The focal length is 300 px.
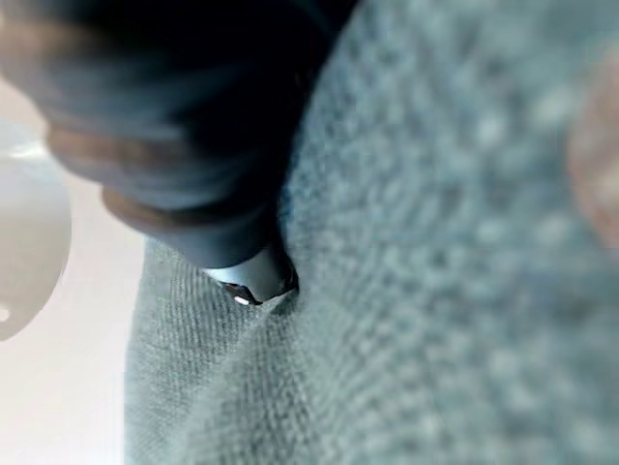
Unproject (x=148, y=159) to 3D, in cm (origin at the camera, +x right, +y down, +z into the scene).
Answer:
(-2.6, -1.5, 5.3)

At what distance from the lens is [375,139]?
0.048 m

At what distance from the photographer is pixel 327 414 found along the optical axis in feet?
0.198

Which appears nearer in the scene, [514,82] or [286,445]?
[514,82]

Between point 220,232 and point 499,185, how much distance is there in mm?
60

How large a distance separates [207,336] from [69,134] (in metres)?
0.066

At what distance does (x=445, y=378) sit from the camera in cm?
3.9

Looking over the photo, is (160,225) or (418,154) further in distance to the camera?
(160,225)

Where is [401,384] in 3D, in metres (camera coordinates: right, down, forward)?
(0.015, 0.020, 0.044)

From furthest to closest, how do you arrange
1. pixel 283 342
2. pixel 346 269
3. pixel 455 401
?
1. pixel 283 342
2. pixel 346 269
3. pixel 455 401

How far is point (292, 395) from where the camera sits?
0.071 m

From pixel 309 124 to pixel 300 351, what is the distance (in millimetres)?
54

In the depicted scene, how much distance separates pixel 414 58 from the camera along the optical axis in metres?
0.040

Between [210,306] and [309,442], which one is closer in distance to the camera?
[309,442]

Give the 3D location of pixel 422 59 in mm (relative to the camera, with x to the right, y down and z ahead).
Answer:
(17, -25, 40)

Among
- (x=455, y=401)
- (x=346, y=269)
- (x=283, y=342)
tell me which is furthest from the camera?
(x=283, y=342)

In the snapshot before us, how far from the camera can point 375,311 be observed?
0.162 ft

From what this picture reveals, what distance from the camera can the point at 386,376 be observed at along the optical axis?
0.155 ft

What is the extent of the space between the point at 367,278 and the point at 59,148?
2.26 inches

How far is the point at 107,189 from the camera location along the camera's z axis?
6.4 centimetres

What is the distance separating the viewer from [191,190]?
6.1 centimetres

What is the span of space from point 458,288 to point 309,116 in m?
0.048

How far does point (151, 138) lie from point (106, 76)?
10 mm
